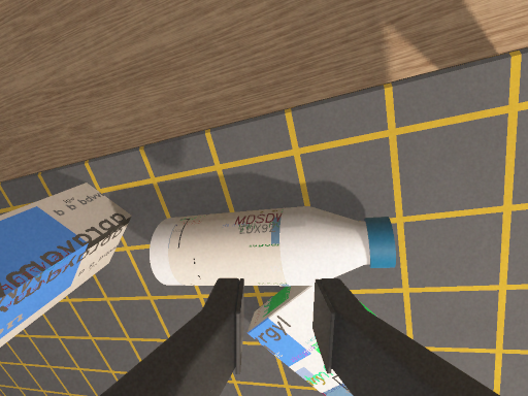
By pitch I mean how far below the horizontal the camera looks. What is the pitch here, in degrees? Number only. 64
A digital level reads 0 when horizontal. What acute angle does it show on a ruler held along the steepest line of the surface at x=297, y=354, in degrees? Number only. 0
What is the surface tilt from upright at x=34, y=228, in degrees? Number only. 0
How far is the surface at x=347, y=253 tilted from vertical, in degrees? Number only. 65
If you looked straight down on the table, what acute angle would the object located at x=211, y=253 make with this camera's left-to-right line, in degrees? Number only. 11
